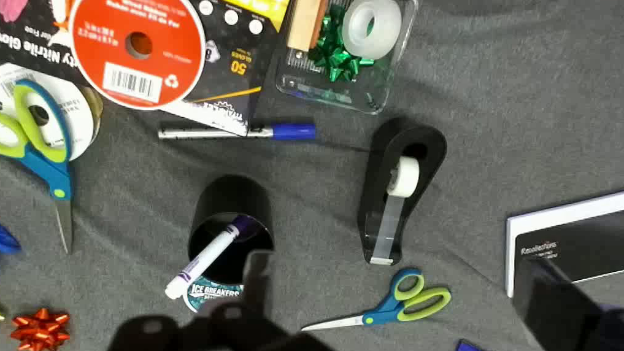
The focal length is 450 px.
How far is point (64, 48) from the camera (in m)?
0.371
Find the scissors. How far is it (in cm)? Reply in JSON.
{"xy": [43, 158], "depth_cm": 44.6}
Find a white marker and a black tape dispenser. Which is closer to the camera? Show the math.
White marker: at (177, 287), depth ≈ 40.4 cm
Black tape dispenser: at (409, 145), depth ≈ 44.9 cm
Compare the depths: 40.4 < 44.9
Closer: white marker
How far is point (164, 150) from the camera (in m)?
0.479
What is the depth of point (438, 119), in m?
0.501
